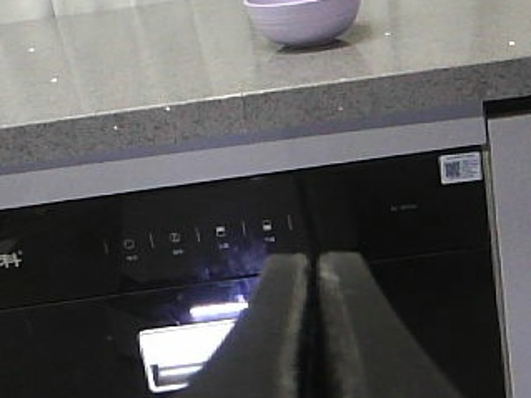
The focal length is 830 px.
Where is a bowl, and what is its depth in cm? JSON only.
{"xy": [303, 14], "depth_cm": 86.6}
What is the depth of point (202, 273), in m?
0.850
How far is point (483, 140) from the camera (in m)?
0.800
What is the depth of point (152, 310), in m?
0.863
